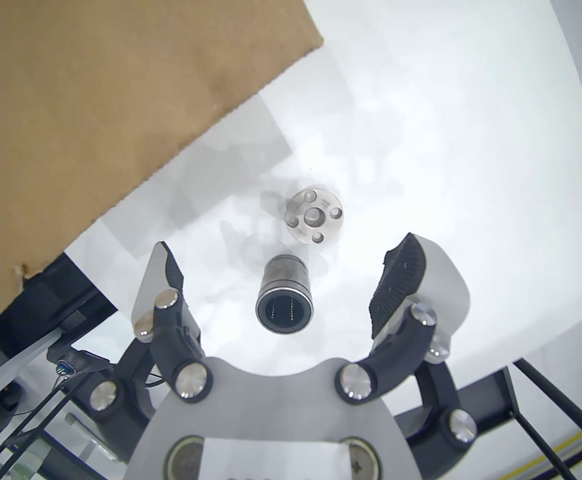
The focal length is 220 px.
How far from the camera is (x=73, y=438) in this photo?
118.3cm

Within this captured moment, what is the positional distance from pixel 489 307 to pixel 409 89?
276 millimetres

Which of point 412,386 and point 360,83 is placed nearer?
point 360,83

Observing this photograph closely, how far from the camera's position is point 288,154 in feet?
0.712

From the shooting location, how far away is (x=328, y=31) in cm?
18.1

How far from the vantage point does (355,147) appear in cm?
20.9

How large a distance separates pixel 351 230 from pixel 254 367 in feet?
0.775

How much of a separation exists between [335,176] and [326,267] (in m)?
0.103

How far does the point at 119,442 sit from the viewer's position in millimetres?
69

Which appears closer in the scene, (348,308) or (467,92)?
(467,92)

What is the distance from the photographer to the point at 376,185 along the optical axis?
0.219 m

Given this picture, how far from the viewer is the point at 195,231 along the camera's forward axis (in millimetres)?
251

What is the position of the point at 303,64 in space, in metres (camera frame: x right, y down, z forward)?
(0.023, -0.152, 0.191)

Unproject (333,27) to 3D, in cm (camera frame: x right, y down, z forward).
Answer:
(4.9, -18.0, 18.0)

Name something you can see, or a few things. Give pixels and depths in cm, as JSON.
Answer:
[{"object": "round metal flange", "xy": [315, 217], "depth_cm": 22.6}, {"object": "metal bearing sleeve", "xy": [284, 297], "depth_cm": 20.6}]

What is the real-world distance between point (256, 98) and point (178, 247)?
18.4cm

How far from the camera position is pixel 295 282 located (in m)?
0.200
